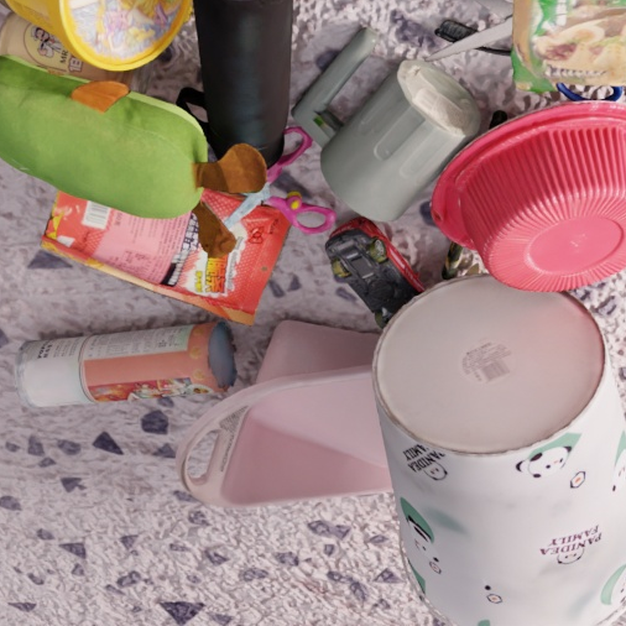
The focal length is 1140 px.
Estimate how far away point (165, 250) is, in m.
0.968
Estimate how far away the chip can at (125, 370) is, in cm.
111.9
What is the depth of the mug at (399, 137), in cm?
87.7
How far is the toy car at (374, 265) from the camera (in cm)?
99.3
